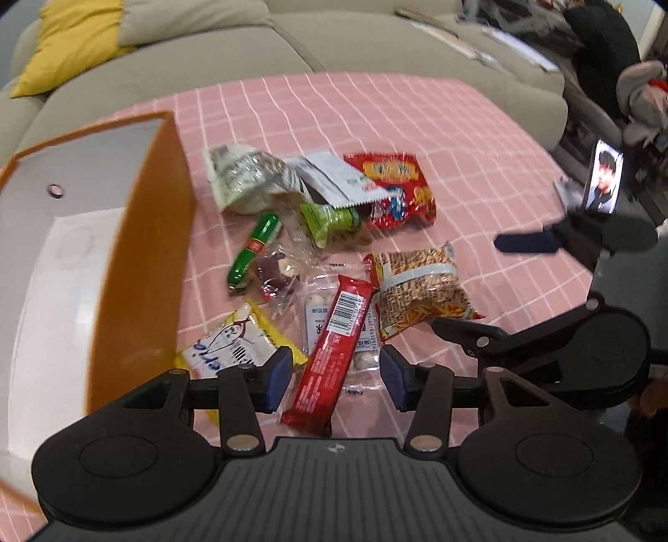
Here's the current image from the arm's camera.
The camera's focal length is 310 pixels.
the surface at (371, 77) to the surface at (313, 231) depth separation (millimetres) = 234
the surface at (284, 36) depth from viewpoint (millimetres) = 624
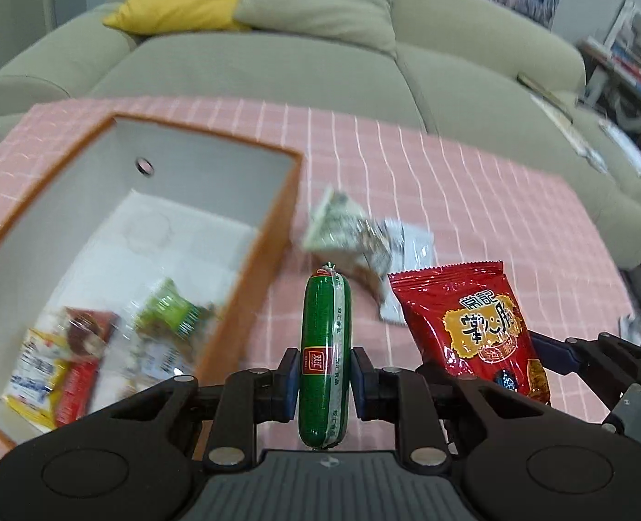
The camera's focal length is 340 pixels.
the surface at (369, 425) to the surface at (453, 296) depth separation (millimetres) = 78
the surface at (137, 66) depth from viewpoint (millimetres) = 596
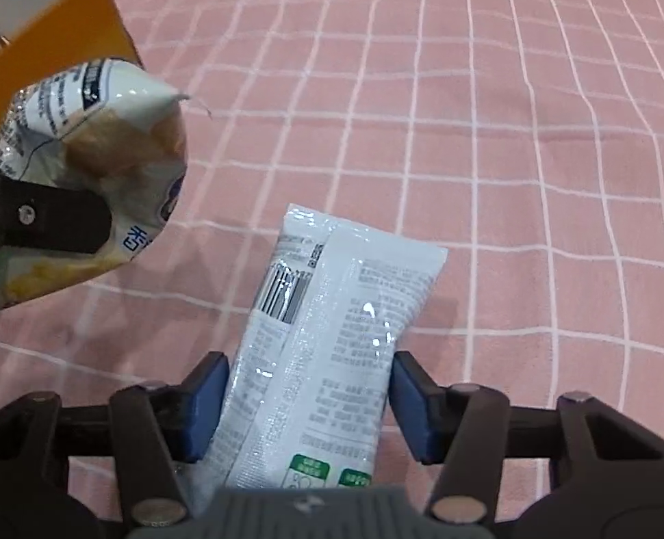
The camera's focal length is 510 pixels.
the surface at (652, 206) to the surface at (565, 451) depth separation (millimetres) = 163
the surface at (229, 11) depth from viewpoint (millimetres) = 390
